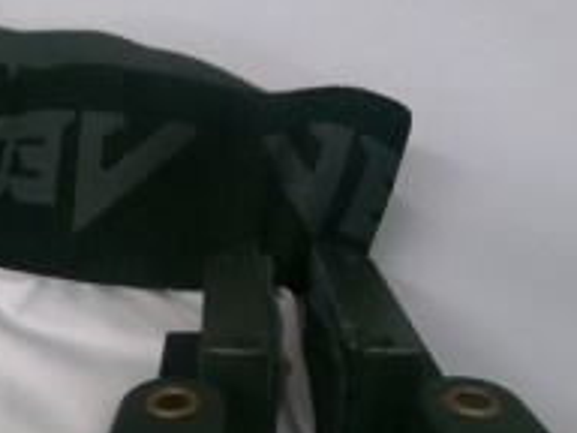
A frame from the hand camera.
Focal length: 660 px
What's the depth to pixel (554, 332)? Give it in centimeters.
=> 11.9
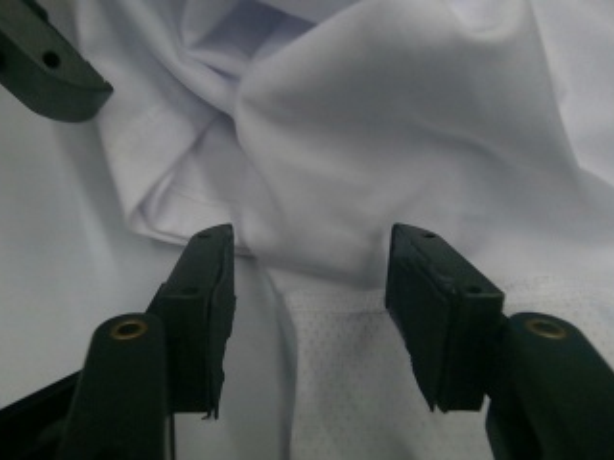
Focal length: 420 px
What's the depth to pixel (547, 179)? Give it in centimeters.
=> 13.0
